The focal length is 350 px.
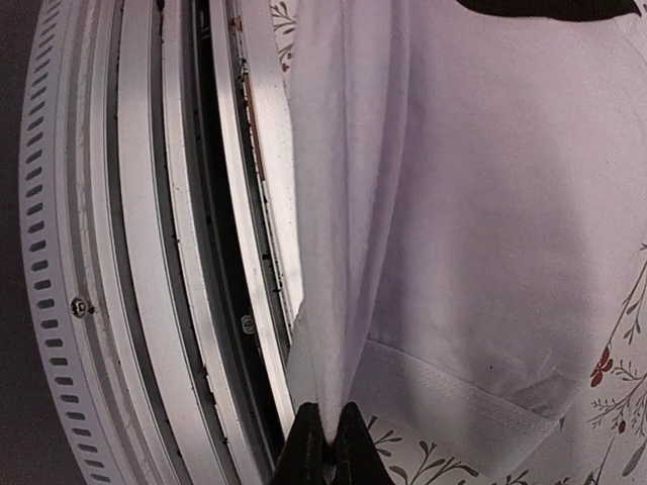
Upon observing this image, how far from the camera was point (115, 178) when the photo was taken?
146 millimetres

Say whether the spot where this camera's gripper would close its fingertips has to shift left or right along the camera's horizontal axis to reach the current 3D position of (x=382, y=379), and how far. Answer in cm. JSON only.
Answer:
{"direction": "right", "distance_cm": 1.9}

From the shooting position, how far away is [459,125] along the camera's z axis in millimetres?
114

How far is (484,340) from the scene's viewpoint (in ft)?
0.35

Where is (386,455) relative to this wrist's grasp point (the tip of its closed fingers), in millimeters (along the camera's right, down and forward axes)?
(26, 42, 36)

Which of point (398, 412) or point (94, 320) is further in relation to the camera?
point (94, 320)

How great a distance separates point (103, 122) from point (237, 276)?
4.27 inches

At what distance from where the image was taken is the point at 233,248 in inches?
6.18

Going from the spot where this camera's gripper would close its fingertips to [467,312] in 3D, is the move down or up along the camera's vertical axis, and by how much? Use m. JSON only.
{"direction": "up", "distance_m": 0.028}

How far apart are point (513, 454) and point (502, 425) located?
0.02 meters

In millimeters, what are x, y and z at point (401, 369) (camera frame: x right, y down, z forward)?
(26, 44, 111)

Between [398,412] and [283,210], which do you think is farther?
[283,210]

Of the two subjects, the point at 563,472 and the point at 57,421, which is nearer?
the point at 563,472

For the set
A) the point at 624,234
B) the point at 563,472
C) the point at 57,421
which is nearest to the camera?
the point at 624,234

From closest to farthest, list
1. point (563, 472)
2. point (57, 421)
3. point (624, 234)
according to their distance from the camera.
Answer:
point (624, 234) → point (563, 472) → point (57, 421)

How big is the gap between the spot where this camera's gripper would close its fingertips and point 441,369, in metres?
0.04

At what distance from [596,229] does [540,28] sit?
8.6 cm

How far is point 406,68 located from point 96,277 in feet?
0.55

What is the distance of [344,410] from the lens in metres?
0.09

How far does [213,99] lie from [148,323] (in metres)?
0.11

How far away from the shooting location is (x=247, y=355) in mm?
157

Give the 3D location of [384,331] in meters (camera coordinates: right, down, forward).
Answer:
(0.020, 0.031, 0.112)

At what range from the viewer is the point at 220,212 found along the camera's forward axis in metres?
0.16

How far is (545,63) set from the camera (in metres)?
0.11

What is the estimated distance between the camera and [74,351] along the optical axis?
14.4cm

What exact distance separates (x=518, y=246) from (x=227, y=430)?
14.2cm

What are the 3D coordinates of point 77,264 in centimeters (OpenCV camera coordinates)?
(-12.7, 1.2, 14.4)
